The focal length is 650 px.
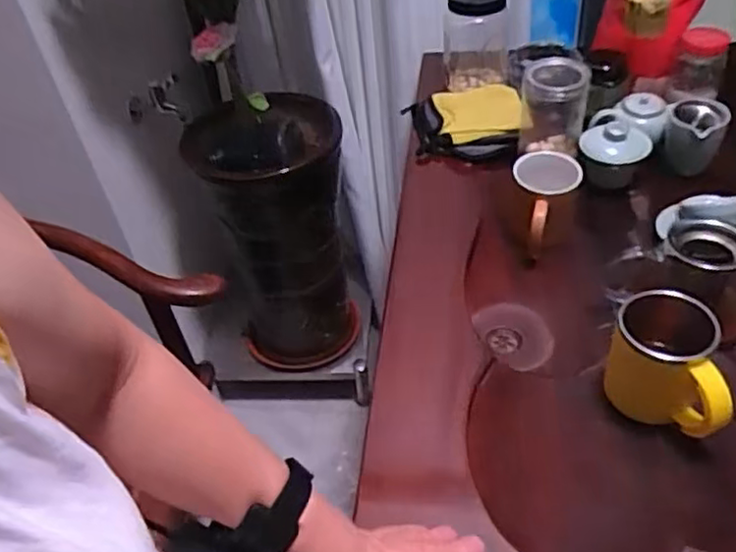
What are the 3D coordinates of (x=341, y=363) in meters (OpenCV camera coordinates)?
(-0.061, 0.201, 1.491)

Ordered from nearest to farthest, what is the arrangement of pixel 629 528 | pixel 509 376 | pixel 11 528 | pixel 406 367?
pixel 11 528 < pixel 629 528 < pixel 509 376 < pixel 406 367

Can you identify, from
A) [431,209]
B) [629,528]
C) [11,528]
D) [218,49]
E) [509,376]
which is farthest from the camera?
[431,209]

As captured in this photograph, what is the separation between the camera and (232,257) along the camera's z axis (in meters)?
1.263

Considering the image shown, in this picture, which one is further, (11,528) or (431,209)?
(431,209)

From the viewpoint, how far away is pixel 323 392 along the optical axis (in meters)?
1.540

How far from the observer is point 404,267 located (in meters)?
1.644

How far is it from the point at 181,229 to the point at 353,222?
46.5 cm

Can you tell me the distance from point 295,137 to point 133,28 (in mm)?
351

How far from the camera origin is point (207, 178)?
111.7 cm

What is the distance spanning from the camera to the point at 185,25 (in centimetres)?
114.9

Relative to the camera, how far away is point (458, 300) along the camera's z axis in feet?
5.224

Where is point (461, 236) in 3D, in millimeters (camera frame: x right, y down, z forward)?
(217, -93, 1519)

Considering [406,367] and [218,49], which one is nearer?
[218,49]

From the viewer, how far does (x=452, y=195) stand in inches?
57.09

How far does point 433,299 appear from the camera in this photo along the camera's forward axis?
1669 millimetres

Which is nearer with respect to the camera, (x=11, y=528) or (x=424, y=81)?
(x=11, y=528)

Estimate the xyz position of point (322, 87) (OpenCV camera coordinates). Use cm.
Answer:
(-9.5, -39.4, 136.8)

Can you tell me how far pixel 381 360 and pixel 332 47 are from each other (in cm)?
83.4

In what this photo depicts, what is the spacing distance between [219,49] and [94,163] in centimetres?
32.0

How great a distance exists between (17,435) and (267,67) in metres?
1.233

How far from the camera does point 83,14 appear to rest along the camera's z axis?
1.074 m

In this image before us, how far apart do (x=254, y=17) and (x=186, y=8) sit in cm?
15.2
